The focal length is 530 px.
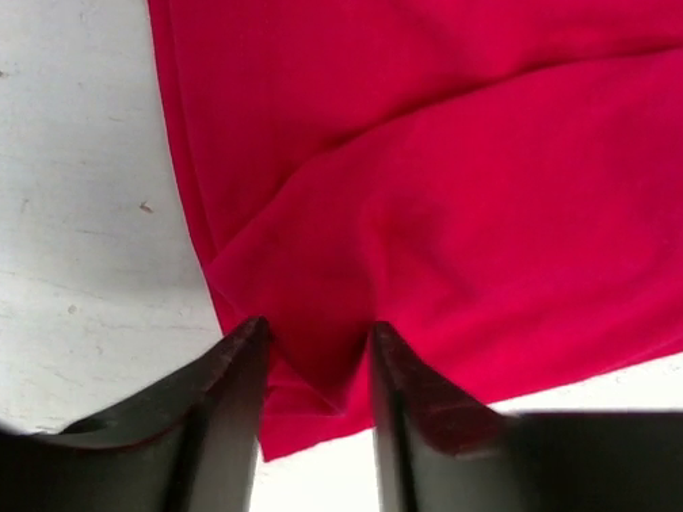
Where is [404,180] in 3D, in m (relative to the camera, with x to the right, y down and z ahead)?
(0.018, -0.021, 0.149)

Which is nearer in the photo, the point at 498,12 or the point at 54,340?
the point at 498,12

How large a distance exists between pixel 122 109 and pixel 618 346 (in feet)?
0.563

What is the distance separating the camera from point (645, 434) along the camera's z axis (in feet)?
0.111

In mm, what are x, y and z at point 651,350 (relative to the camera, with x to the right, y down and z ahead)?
(108, 33, 184)

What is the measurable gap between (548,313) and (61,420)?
171 mm

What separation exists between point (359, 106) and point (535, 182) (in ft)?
0.183

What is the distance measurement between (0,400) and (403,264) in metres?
0.144

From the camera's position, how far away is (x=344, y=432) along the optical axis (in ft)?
0.617

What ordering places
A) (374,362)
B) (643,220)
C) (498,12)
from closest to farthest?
(374,362) → (498,12) → (643,220)

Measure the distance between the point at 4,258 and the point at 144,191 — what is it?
0.157ft

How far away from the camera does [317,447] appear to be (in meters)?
0.201

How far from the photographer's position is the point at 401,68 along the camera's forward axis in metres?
0.140

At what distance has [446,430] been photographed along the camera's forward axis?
0.244ft

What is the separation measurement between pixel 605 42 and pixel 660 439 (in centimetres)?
13.8

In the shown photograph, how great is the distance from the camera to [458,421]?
7.8cm

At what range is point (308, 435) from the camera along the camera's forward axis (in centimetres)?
18.6

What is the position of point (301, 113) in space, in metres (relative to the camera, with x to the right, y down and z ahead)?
(-0.011, -0.038, 0.142)

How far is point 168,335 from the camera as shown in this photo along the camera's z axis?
0.563ft

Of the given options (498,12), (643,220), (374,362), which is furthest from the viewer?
(643,220)

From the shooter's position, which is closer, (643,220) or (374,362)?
(374,362)

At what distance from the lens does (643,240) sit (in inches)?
6.35

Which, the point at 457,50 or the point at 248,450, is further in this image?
the point at 457,50
